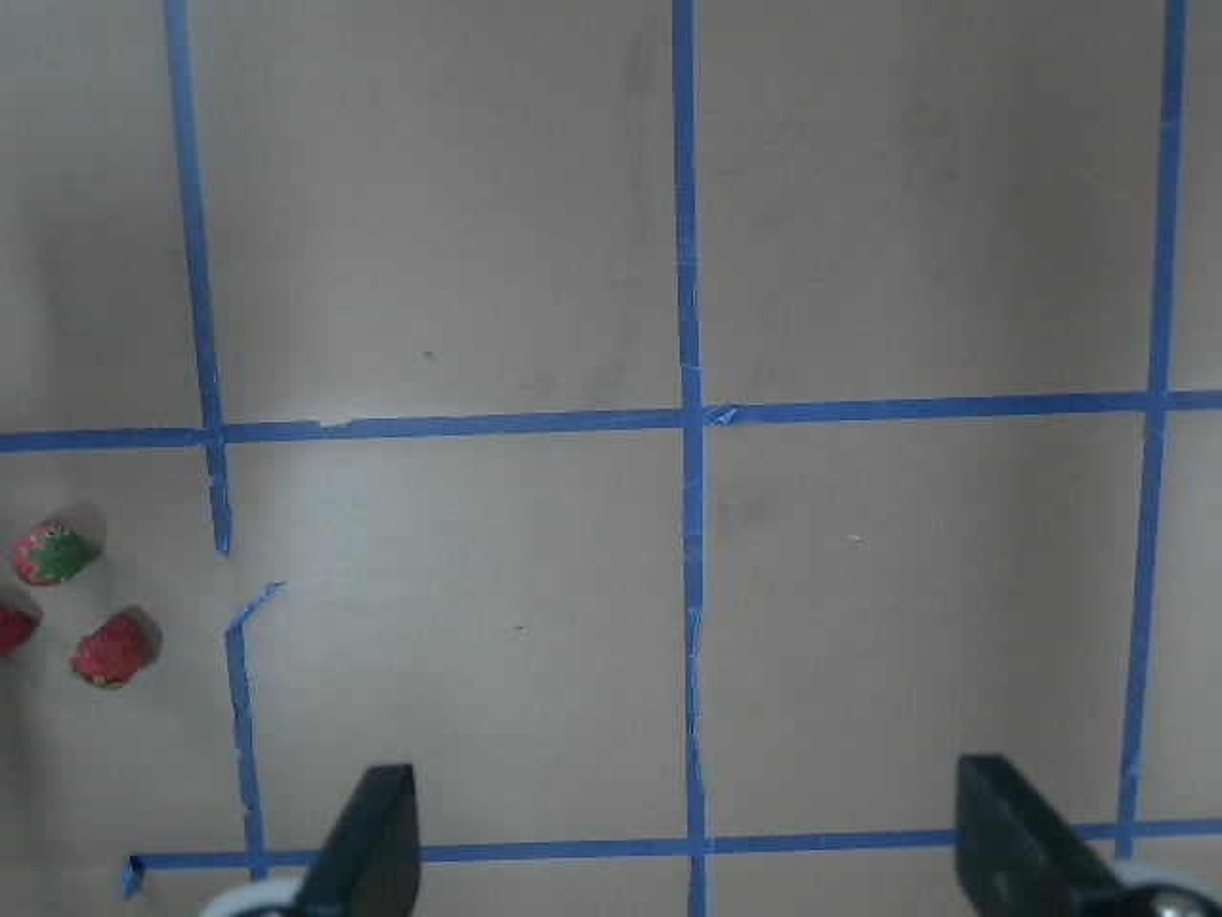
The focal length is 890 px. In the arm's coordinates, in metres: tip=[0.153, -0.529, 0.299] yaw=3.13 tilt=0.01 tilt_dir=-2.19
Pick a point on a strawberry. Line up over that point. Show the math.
Strawberry: at (48, 554)
Spot straight below the gripper: (639, 519)
Error right in the image: about -0.292 m
Error up in the image: about -0.008 m
Image right, in the arm's axes = (cos(yaw), sin(yaw)) = (cos(3.13), sin(3.13)) = (-1.000, 0.012)
Image up, in the arm's axes = (-sin(yaw), cos(yaw)) = (-0.012, -1.000)
Move = error right * image right + error up * image up = -0.292 * (-1.000, 0.012) + (-0.008) * (-0.012, -1.000) = (0.292, 0.004) m
Target = tip + move = (0.153, -0.529) + (0.292, 0.004) = (0.445, -0.525) m
Distance to move = sqrt(0.292^2 + 0.004^2) = 0.292 m
Lined up before the move (within 0.02 m)? 0.292 >= 0.02, so no
